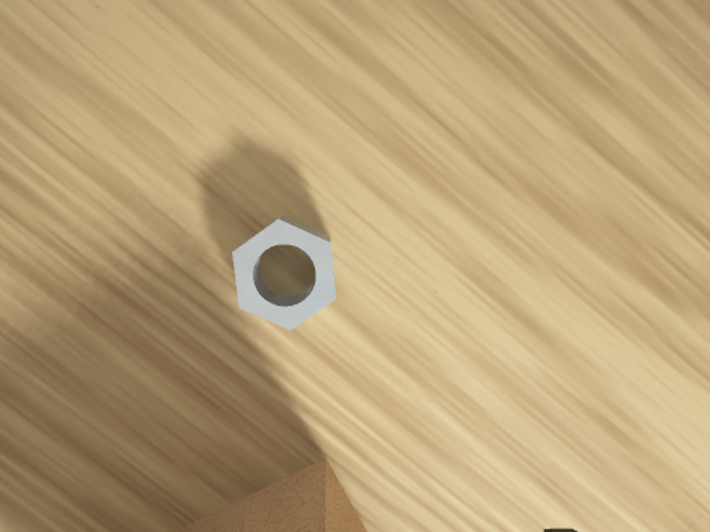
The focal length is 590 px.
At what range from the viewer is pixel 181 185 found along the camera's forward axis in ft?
0.80

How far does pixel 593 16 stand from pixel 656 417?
171 mm

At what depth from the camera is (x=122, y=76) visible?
236mm

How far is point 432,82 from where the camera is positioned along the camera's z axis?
24.2 cm

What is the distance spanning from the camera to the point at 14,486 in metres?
0.26

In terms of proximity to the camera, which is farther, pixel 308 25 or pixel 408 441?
pixel 408 441

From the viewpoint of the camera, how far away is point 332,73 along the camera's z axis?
24.0 cm

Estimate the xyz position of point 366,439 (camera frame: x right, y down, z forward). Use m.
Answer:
(0.005, 0.077, 0.264)

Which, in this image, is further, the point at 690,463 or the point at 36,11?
the point at 690,463

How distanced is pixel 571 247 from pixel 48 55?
229mm

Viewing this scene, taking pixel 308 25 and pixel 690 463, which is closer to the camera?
pixel 308 25

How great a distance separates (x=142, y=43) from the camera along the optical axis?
23.4cm

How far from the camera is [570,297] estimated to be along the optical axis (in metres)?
0.26

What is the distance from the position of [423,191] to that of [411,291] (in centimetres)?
4.3

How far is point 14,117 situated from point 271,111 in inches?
4.17

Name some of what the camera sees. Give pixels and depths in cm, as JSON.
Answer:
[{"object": "nut", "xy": [268, 299], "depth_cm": 23.6}]

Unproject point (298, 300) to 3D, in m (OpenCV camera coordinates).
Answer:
(-0.023, 0.014, 0.238)

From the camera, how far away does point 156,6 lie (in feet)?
0.76
